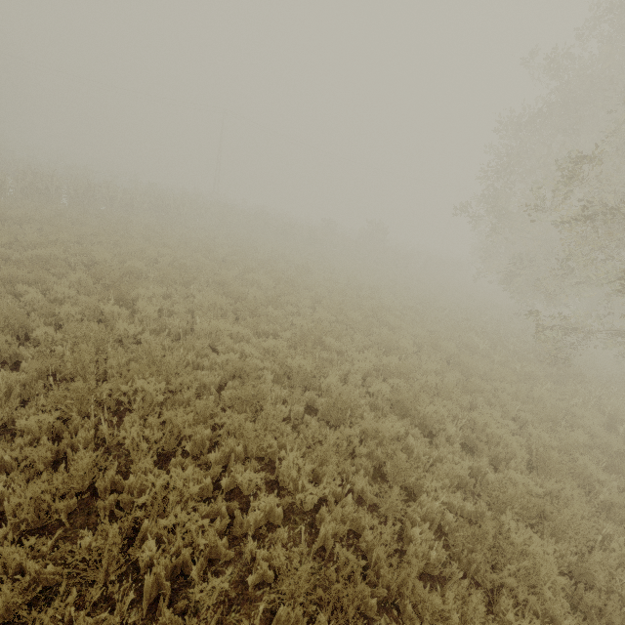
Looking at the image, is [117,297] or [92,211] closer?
[117,297]

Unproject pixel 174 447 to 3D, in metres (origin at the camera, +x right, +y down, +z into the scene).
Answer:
(-2.08, 2.04, 4.71)

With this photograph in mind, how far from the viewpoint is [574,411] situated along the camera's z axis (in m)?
8.39

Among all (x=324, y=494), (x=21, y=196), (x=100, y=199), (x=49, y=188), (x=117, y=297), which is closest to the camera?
(x=324, y=494)

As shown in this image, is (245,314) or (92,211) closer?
(245,314)

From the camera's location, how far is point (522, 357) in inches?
448

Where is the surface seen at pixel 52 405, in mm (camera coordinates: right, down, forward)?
(-3715, 1331, 4461)

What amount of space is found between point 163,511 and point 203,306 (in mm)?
5685

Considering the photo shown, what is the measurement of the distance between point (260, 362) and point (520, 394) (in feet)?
23.1

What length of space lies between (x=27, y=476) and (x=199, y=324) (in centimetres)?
430

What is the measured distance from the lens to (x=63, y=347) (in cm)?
580

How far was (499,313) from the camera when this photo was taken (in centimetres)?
1819

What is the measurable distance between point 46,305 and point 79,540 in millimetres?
6008

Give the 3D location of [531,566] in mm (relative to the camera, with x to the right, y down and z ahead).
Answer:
(2921, 3390, 4164)

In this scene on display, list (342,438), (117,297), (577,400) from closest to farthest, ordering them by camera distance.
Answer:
1. (342,438)
2. (117,297)
3. (577,400)

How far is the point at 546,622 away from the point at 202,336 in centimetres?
722

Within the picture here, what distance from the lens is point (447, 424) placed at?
6383mm

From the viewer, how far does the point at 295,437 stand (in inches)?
216

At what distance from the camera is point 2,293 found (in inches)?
280

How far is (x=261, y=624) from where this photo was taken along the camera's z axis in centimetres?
305

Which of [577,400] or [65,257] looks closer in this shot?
[577,400]
